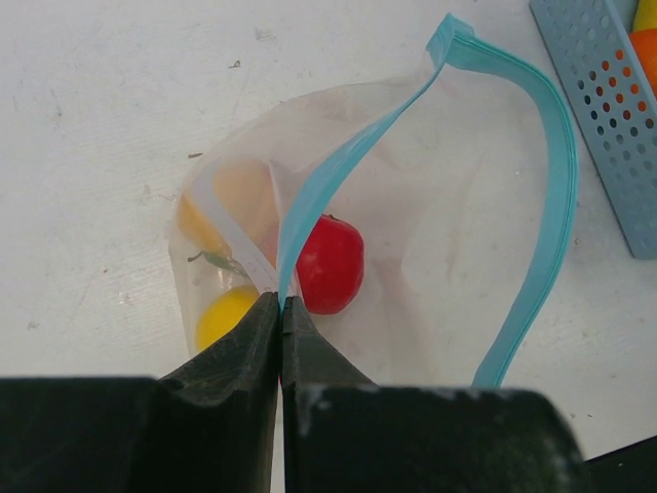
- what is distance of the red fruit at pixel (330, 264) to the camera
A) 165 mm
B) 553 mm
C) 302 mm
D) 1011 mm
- C) 302 mm
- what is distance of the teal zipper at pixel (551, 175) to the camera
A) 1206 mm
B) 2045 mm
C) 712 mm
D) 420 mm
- D) 420 mm
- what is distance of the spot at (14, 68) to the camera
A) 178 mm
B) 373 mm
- B) 373 mm
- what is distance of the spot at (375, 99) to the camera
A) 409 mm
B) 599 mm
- A) 409 mm
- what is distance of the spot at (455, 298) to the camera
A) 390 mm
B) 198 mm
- A) 390 mm
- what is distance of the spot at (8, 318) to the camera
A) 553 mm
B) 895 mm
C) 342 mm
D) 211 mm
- C) 342 mm
